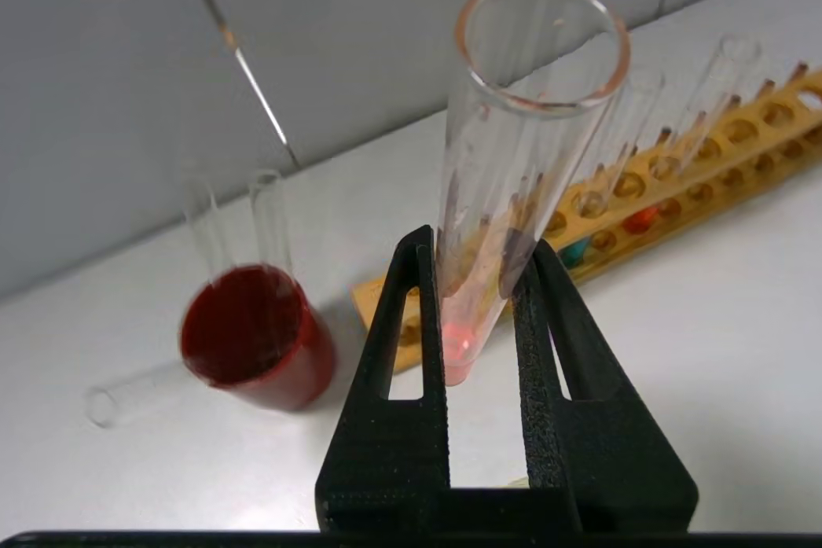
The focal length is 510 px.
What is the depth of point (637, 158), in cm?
33.5
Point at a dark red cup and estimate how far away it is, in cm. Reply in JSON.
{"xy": [255, 336], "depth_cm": 36.0}
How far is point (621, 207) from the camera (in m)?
0.32
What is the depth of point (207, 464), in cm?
36.5
